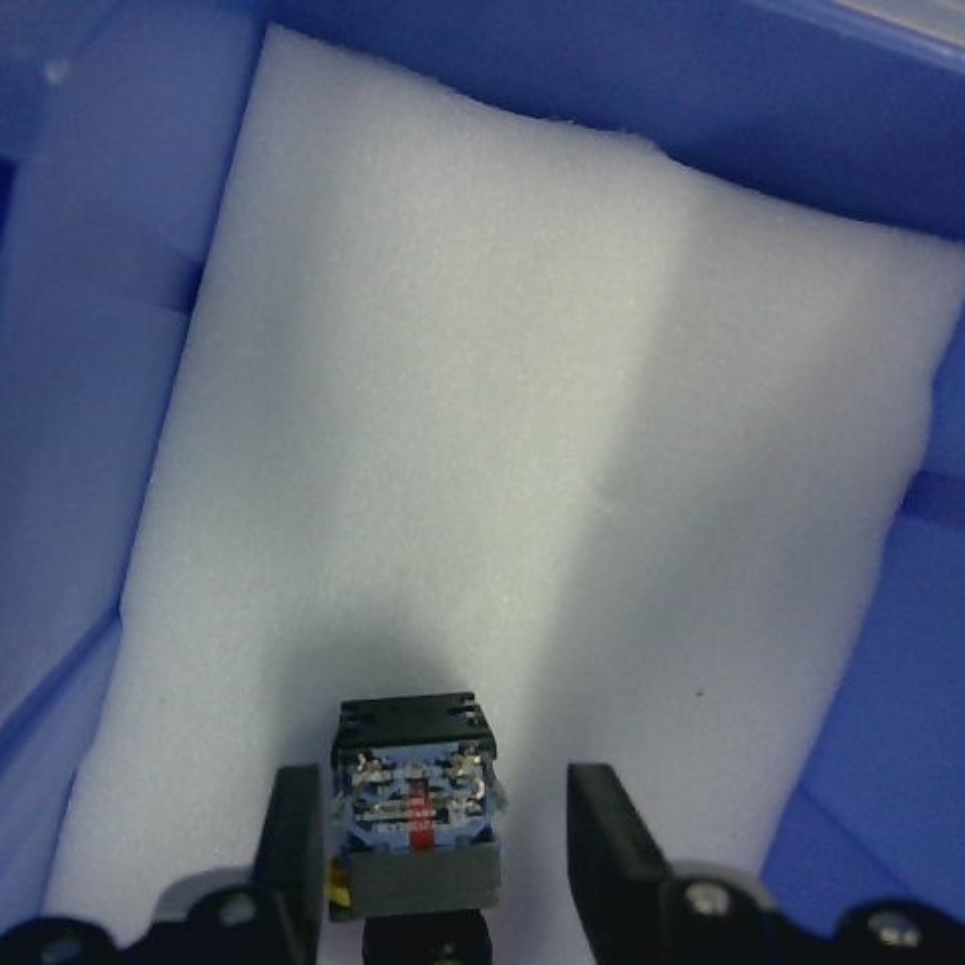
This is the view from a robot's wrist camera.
(1) Report fingertip-to-white foam at (545, 427) range. Report lengths in centimetres. Roughly is fine. Format: JSON
Solution: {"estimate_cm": 10}
